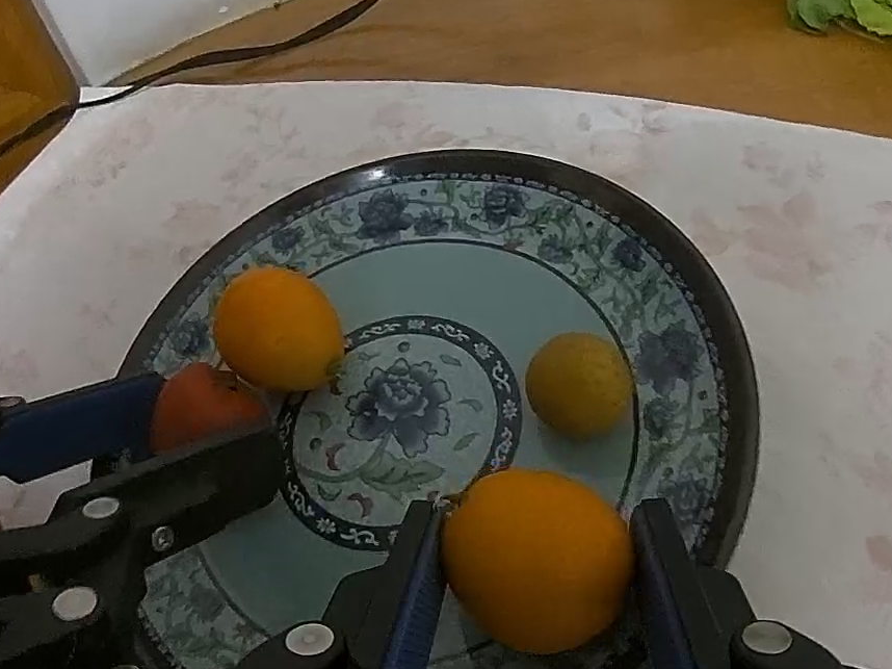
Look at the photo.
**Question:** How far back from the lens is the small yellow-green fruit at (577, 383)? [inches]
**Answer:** 5.6 in.

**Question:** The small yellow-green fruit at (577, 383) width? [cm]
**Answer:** 2.5 cm.

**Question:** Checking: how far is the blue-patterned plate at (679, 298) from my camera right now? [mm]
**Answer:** 159 mm.

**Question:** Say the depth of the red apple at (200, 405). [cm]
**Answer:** 14.0 cm.

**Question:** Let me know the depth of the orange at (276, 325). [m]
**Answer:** 0.149 m.

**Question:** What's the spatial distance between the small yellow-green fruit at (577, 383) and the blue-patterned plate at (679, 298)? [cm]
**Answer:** 3.9 cm.

